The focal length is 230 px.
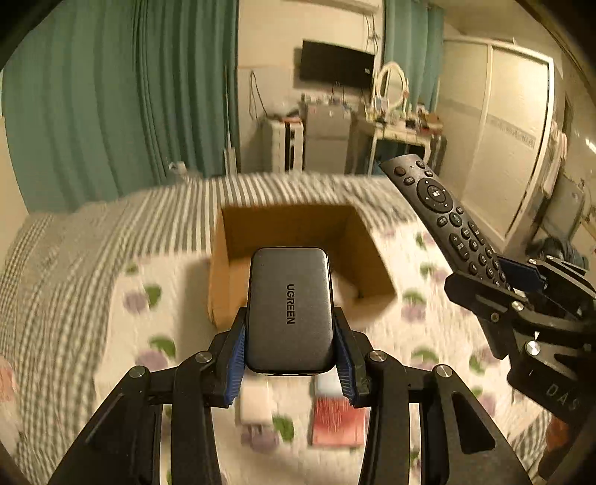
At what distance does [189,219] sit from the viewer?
1.505ft

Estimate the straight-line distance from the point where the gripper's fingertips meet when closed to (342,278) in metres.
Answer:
0.265

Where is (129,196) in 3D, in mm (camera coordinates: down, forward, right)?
(-173, 540, -466)

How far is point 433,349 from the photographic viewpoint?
0.953 feet

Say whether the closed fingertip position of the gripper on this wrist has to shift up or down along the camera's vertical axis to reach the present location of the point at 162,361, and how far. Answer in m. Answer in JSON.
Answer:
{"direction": "down", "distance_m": 0.108}

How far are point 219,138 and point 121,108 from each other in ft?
3.368

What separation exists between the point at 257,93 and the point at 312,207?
196.7cm

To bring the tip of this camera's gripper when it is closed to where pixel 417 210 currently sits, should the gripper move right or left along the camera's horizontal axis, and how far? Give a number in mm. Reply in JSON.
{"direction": "right", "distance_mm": 78}

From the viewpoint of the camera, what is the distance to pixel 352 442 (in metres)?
0.199

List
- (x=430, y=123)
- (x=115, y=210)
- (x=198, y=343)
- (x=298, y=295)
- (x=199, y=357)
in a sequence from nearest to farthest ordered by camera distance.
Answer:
(x=199, y=357), (x=298, y=295), (x=198, y=343), (x=115, y=210), (x=430, y=123)

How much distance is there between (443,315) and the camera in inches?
12.94

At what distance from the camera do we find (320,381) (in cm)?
27.2

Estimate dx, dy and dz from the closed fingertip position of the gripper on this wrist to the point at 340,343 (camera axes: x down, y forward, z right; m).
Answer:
(0.003, -0.038, 0.022)

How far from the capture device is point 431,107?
1.893 meters

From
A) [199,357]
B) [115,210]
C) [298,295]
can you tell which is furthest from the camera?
[115,210]

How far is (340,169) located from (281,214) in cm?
187.1

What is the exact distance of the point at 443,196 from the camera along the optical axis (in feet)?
0.397

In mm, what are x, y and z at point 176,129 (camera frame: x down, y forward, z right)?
(-1206, 1772, -1075)

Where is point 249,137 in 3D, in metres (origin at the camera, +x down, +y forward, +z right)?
(-1.139, 1.990, -0.377)

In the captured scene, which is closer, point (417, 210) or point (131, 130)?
point (417, 210)

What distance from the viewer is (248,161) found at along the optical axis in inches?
85.25

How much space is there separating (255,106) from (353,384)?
2.256m

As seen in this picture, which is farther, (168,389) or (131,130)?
(131,130)

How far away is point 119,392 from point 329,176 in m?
0.662

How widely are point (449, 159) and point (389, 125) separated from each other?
0.923m

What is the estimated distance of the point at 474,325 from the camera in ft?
0.950

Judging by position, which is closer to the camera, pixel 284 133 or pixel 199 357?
pixel 199 357
